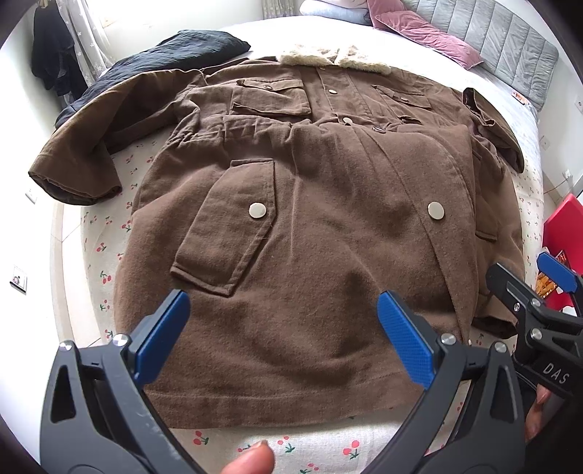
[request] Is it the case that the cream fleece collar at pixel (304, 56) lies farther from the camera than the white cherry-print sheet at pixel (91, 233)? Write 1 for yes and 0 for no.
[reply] 1
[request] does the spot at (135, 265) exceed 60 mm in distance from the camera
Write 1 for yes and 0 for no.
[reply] 1
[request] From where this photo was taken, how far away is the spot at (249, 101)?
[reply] 30 cm
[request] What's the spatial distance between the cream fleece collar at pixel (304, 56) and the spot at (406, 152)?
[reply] 36 cm
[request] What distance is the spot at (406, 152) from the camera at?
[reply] 16 cm
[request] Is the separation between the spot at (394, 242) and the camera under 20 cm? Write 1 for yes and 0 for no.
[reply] 1
